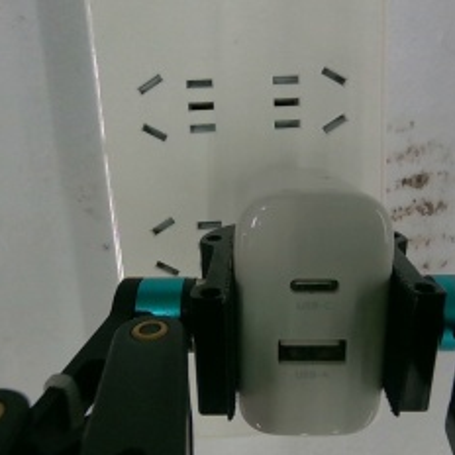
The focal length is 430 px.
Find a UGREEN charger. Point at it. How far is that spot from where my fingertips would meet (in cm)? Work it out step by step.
Where the fingertips would meet: at (288, 259), depth ≈ 11.2 cm
UGREEN charger: at (314, 232), depth ≈ 8.1 cm
Forward = object depth - fingertip depth = 8.1 - 11.2 = -3.1 cm
Right of the fingertips ≈ 0.3 cm
Down from the fingertips ≈ -0.7 cm
Distance = √(forward² + right² + down²) = √((-3.1)² + 0.3² + (-0.7)²) = 3.2 cm
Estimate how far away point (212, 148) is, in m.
0.128
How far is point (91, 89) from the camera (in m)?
0.149
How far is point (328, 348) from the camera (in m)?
0.086
